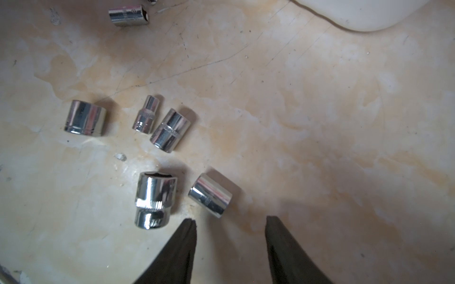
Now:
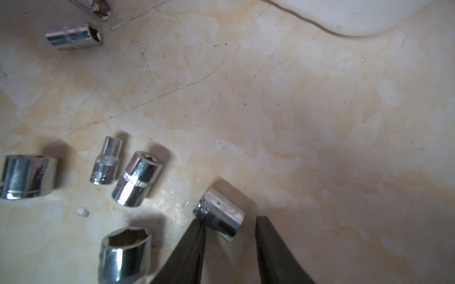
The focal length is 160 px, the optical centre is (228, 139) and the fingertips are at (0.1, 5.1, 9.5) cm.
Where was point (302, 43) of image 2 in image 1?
[315, 35]
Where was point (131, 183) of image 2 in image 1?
[168, 130]
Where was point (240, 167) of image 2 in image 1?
[254, 133]
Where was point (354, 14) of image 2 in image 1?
[360, 11]
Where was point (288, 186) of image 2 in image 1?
[294, 153]
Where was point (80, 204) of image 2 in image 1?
[119, 150]
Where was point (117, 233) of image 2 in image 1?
[149, 173]
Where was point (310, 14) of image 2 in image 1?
[323, 10]
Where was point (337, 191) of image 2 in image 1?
[337, 162]
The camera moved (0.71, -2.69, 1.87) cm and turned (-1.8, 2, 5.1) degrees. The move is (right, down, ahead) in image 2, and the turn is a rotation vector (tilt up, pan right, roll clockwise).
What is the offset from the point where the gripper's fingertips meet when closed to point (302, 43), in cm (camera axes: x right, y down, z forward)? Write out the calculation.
Match in image 1: (315, 35)
Lens distortion: small, but non-square pixels can throw off triangulation
Estimated depth ≈ 11.1 cm
Right of the camera ≈ 5.1 cm
Down from the camera ≈ -6.3 cm
Offset = (right, down, depth) − fingertips = (5.1, -6.3, 11.1) − (0.1, 5.1, 9.5) = (5.0, -11.4, 1.6) cm
If I closed now, would that point be between the fingertips? no
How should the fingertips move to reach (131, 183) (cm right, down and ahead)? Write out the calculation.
Match in image 1: (168, 130)
Lens distortion: small
Without the rotation = (168, 130) rotated by (1.8, -2, -5.1) degrees = (161, 131)
Disparity in y = 131 − 183 = -52 px
Pixels from centre = 131 − 139 = -8 px
Depth = (focal length × move down − pixels from centre × move ahead) / disparity = (160 × (-2.69) − (-8) × 1.87) / (-52) = (-430.4 − (-14.96)) / (-52) = -415.44 / (-52) = 8.0 cm
Right of the camera = (x − centre x) × depth / focal length = (131 − 228) × 8.0 / 160 = -4.8 cm
Down from the camera = (y − centre y) × depth / focal length = (183 − 139) × 8.0 / 160 = 2.2 cm
Offset = (right, down, depth) − fingertips = (-4.8, 2.2, 8.0) − (0.1, 5.1, 9.5) = (-4.9, -2.9, -1.5) cm
If I closed now, would that point be between the fingertips? no
